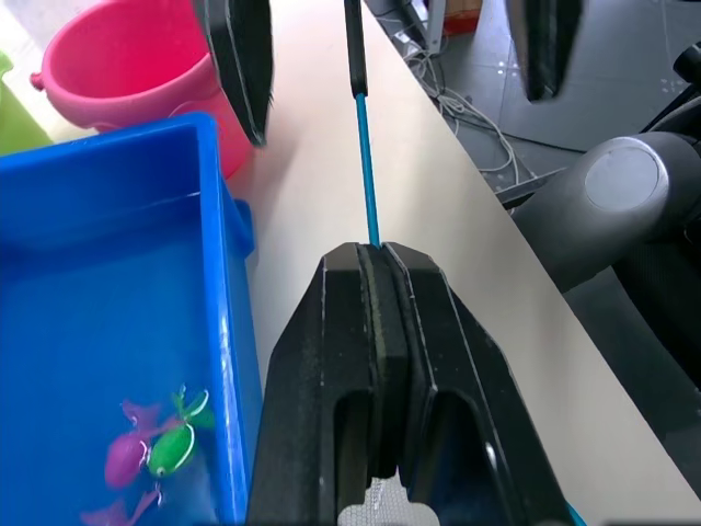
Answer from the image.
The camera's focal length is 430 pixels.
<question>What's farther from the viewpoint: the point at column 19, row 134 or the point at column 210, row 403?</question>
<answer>The point at column 19, row 134</answer>
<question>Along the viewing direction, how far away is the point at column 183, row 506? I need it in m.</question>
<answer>Roughly 0.193m</answer>
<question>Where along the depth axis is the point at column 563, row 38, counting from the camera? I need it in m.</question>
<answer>Roughly 0.094m</answer>
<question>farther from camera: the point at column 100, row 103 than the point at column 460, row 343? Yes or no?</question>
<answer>Yes</answer>
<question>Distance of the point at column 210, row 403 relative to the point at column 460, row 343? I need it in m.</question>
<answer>Roughly 0.184m</answer>
